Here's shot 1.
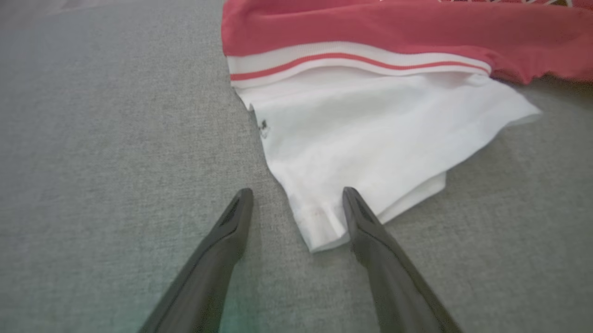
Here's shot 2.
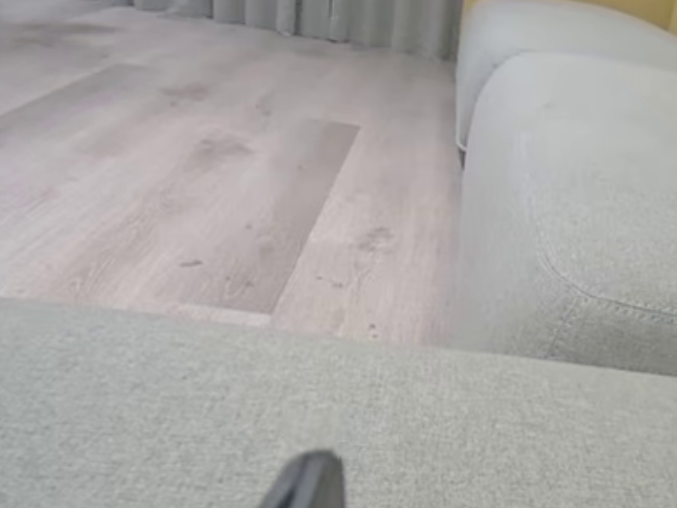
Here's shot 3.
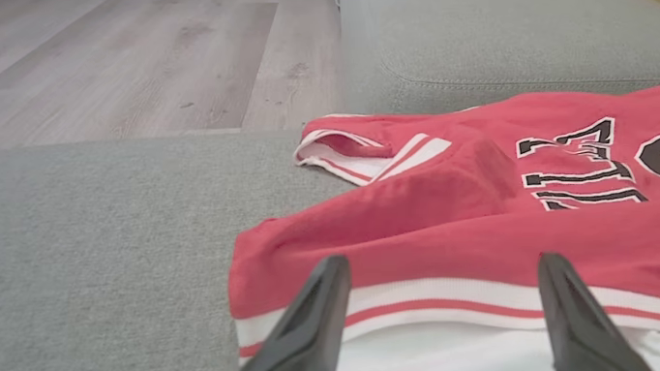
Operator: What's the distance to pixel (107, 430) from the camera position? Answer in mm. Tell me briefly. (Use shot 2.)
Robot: Around 287mm.
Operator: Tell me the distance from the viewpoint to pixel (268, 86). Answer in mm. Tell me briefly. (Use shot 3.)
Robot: The depth is 1395mm.
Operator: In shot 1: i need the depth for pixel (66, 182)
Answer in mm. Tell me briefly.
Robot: Around 104mm.
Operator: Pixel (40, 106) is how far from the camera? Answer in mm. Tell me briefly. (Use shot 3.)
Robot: That's 1358mm.
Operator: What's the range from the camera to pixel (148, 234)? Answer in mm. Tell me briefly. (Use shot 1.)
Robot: Approximately 93mm.
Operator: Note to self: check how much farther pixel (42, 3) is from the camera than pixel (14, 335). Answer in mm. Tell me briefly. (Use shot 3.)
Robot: Roughly 2080mm farther from the camera.
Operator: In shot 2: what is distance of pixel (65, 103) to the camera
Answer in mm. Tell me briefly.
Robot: Around 2193mm.
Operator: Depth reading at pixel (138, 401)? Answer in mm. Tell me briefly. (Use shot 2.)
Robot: Around 308mm.
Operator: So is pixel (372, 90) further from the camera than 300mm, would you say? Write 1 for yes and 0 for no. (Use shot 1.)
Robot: 0
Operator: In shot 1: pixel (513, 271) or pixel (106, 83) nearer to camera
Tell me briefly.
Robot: Pixel (513, 271), I think.
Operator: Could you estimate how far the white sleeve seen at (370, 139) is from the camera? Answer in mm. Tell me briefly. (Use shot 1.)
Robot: That's 116mm.
